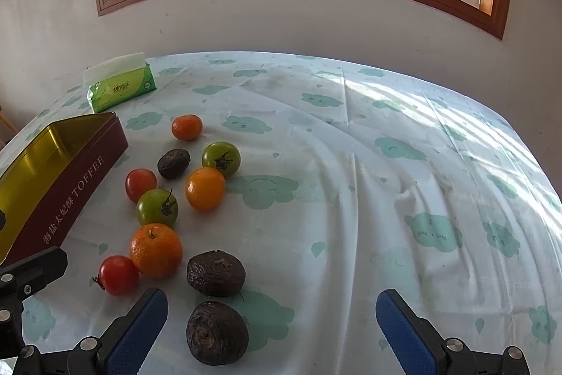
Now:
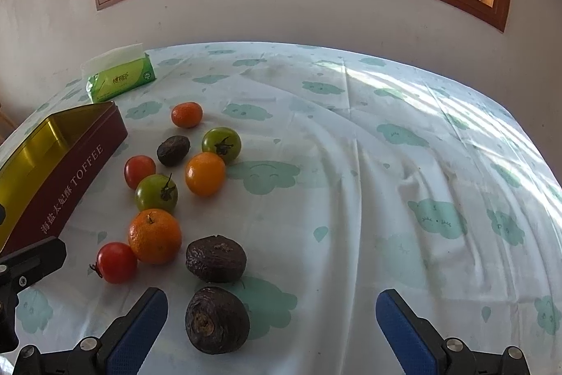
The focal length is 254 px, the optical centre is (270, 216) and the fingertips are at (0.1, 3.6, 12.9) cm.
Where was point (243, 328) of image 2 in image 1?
[243, 341]
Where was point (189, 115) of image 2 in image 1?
[189, 128]
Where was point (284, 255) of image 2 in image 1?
[282, 269]
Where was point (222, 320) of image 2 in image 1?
[223, 333]
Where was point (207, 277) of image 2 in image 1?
[208, 292]
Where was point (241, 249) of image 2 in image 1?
[240, 264]
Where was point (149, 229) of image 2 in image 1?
[150, 244]
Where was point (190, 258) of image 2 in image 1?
[191, 273]
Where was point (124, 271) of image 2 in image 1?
[126, 284]
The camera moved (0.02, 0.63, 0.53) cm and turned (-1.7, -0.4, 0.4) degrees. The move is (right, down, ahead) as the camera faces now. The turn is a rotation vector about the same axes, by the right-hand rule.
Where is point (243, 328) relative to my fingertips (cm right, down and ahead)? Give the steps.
In image 1: (243, 341)
Lens distortion: too large to triangulate
Estimated depth ≈ 13.0 cm
Right of the camera ≈ -1.5 cm
Down from the camera ≈ 6.2 cm
Offset = (right, down, depth) − fingertips = (-1.5, 6.2, 13.0) − (0.1, 3.6, 12.9) = (-1.6, 2.6, 0.1) cm
Between the fingers? no
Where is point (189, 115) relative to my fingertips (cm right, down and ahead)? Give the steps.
In image 1: (189, 128)
Lens distortion: too large to triangulate
Estimated depth ≈ 26.7 cm
Right of the camera ≈ -9.4 cm
Down from the camera ≈ -11.7 cm
Offset = (right, down, depth) − fingertips = (-9.4, -11.7, 26.7) − (0.1, 3.6, 12.9) = (-9.5, -15.3, 13.8) cm
Between the fingers? no
